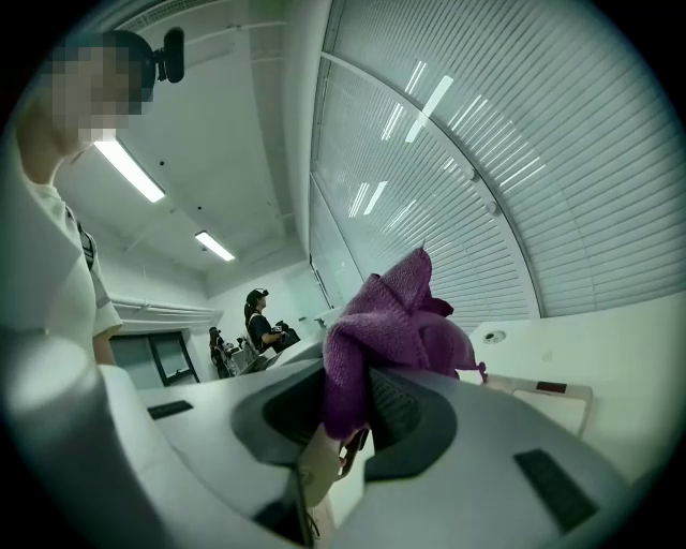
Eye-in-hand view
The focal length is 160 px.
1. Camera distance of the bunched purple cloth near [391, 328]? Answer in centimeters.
9.4cm
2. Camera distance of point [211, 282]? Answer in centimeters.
390.6cm
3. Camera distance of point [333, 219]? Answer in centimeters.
148.5cm
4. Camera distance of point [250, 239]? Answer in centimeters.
399.4cm
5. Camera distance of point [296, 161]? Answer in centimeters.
180.4cm
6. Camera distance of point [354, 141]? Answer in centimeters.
74.8cm
